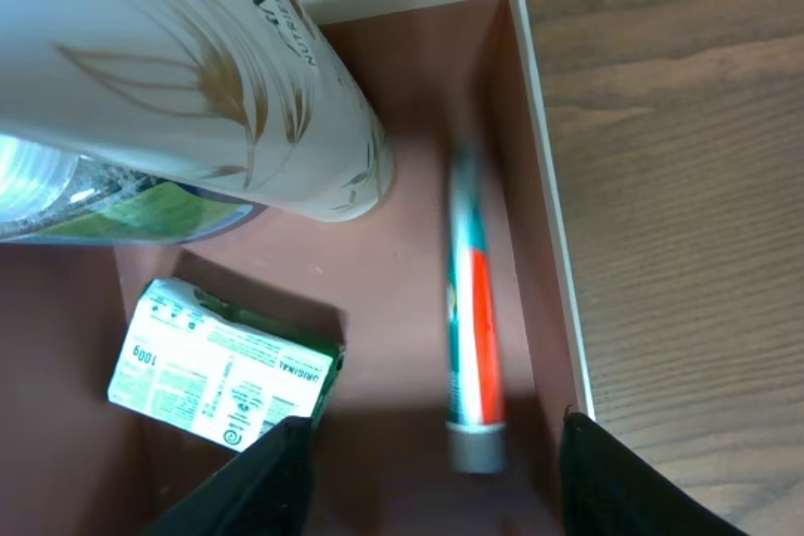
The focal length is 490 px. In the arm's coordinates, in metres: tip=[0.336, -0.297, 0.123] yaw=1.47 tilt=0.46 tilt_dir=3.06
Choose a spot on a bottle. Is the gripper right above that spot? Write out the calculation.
Bottle: at (36, 194)
Where the gripper would land: (424, 344)
Error right in the image ≈ -0.094 m
Error up in the image ≈ 0.051 m
Image right, in the arm's axes = (cos(yaw), sin(yaw)) = (cos(1.47), sin(1.47)) = (0.101, 0.995)
Image up, in the arm's axes = (-sin(yaw), cos(yaw)) = (-0.995, 0.101)
Move = error right · image right + error up · image up = -0.094 · (0.101, 0.995) + 0.051 · (-0.995, 0.101) = (-0.060, -0.088) m
Target = tip + move = (0.336, -0.297) + (-0.060, -0.088) = (0.276, -0.385) m
Distance to move = √((-0.060)² + (-0.088)²) = 0.107 m
Lined up (within 0.02 m)? 0.107 ≥ 0.02, so no
